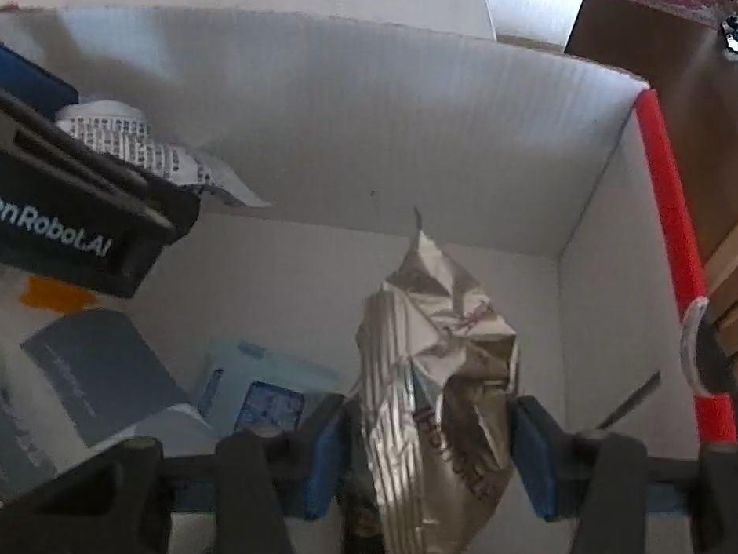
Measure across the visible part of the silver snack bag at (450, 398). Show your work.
Physical size ≈ 3.3 cm
Opposite edges: (360, 402), (509, 396)
Apparent size = sqrt((509 - 360)^2 + (402 - 396)^2) = 149 px
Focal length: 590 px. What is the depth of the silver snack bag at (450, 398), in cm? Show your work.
Depth = focal length * physical size / apparent size = 590 * 3.3 / 149 = 13.1 cm
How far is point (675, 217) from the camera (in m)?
0.16
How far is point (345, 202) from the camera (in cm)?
25.6
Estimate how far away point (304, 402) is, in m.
0.21
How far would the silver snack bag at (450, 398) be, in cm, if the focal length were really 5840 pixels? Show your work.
Depth = focal length * physical size / apparent size = 5840 * 3.3 / 149 = 129.3 cm
